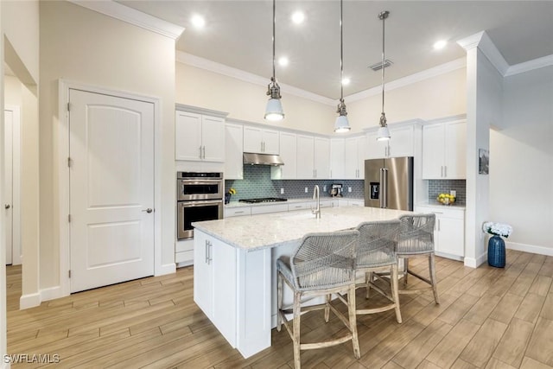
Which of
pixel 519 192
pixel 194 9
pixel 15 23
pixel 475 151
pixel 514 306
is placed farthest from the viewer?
pixel 519 192

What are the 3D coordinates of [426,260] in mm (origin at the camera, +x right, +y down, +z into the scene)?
(2418, 1226, 3971)

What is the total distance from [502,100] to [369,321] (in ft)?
16.7

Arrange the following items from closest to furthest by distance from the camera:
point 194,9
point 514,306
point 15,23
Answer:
point 15,23 → point 514,306 → point 194,9

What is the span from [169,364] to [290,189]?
4314mm

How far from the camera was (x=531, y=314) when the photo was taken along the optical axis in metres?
2.46

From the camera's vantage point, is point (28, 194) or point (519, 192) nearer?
point (28, 194)

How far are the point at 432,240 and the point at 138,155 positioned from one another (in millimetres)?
3648

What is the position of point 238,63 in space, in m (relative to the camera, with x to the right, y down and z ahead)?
(-0.71, -2.23, 4.53)

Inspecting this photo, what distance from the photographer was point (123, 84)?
315cm

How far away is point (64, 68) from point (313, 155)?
448cm

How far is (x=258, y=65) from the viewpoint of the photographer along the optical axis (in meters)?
4.59

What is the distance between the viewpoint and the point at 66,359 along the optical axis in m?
1.84

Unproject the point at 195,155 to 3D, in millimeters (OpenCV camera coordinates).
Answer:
(-1263, -459, 3850)

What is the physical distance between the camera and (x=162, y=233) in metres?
3.43

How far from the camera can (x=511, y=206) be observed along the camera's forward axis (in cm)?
467

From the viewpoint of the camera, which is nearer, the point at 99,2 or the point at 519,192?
the point at 99,2

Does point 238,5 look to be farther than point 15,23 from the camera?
Yes

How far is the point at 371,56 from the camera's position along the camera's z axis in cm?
425

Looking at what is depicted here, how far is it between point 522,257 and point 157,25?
6814 mm

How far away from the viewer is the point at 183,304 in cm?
266

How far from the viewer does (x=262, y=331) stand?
1912 mm

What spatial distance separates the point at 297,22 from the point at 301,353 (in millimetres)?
3796
